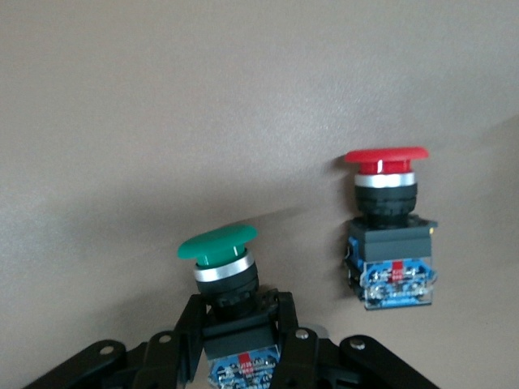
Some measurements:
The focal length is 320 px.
(1) real length of the green button at x=216, y=247?
Solution: 3.4 centimetres
(2) I need the actual distance from the red-capped button at x=377, y=161 to the green button at x=216, y=247, not the on-screen one.
Solution: 7.9 centimetres
